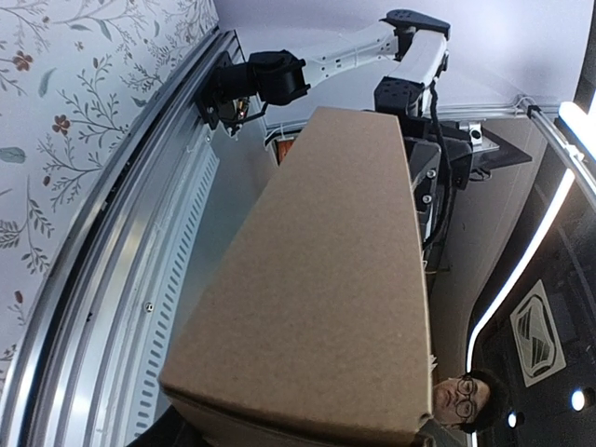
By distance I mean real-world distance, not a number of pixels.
- Compute the norm of the vector from the spot at pixel (x=53, y=390) to the spot at pixel (x=403, y=47).
- About 652 millimetres
- Compute the norm of the vector from the spot at pixel (x=523, y=342) to the spot at pixel (x=128, y=89).
- About 3889 millimetres
- Compute the norm of the vector from the spot at pixel (x=517, y=236) to the spot at pixel (x=46, y=227).
- About 3838 millimetres
- Depth-wise, how much farther is the spot at pixel (x=517, y=236) than the spot at pixel (x=46, y=227)?
- About 2764 millimetres
